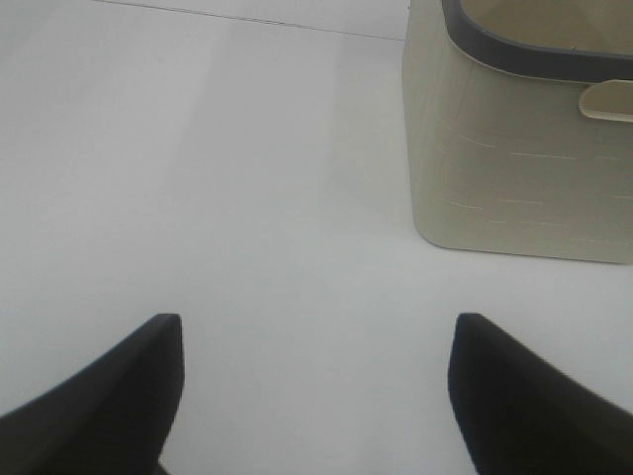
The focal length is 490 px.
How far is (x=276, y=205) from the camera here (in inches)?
18.12

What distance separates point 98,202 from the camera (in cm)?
44.6

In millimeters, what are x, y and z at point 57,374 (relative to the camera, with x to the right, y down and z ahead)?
(-180, 107, 347)

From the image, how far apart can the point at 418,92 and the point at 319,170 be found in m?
0.119

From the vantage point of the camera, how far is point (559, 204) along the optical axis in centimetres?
38.6

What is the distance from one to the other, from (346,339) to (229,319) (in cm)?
9.1

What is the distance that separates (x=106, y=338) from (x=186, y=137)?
22.4 cm

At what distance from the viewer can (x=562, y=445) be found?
0.073 m

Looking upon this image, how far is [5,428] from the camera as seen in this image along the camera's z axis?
7.0 cm

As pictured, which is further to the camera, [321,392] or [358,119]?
[358,119]

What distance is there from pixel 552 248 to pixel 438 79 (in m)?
0.184

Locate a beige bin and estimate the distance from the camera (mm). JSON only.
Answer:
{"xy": [514, 168], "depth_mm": 363}

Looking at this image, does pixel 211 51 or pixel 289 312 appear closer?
pixel 289 312

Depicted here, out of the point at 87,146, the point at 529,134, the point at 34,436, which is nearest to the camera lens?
the point at 34,436

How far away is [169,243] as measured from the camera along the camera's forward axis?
0.424 m

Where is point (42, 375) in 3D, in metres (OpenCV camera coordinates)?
(-0.190, 0.107, 0.346)

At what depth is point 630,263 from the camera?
0.437 m

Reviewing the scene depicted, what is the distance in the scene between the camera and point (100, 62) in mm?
574
